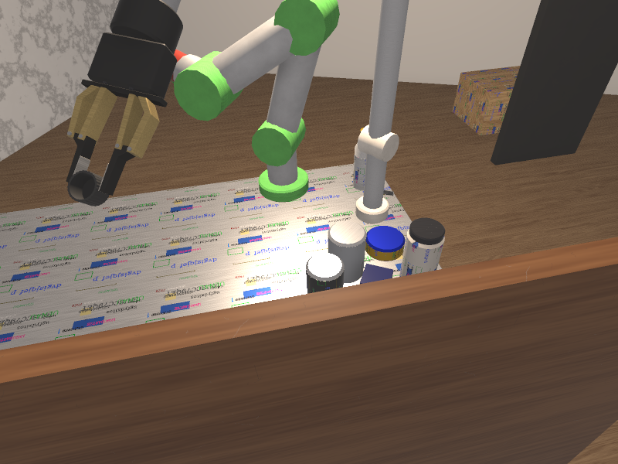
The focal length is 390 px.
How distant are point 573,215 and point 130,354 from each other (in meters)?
2.55

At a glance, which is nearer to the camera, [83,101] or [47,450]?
[47,450]

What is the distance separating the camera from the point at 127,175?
266.7 centimetres

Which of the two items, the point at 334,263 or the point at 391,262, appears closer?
the point at 334,263

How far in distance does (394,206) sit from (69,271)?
0.76 meters

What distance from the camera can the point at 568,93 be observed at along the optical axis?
7.719 feet

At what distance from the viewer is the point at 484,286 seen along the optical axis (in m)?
0.22

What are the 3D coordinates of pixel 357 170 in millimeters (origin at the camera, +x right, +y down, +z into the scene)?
(124, -158, 1000)

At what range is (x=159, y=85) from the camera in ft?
1.44

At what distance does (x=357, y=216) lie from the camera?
94.1 centimetres

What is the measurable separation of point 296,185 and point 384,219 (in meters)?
0.24

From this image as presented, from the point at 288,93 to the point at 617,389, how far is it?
2.372 feet

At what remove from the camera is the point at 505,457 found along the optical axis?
0.46 m

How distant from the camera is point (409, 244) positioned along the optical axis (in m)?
0.70

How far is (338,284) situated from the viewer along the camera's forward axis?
66.3cm

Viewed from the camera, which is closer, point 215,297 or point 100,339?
point 100,339

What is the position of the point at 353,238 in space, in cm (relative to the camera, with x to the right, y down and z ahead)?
(8.3, 1.2, 73.0)
